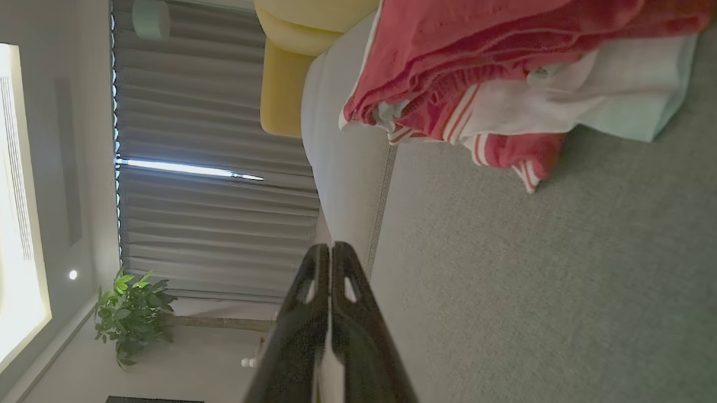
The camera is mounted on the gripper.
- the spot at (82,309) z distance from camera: 3.48 meters
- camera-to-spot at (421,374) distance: 0.26 meters
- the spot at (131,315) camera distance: 2.95 meters
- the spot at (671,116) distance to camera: 0.13 meters
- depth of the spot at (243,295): 4.05 meters
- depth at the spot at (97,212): 3.51 meters
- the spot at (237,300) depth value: 4.05 meters
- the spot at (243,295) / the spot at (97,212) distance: 1.71 meters
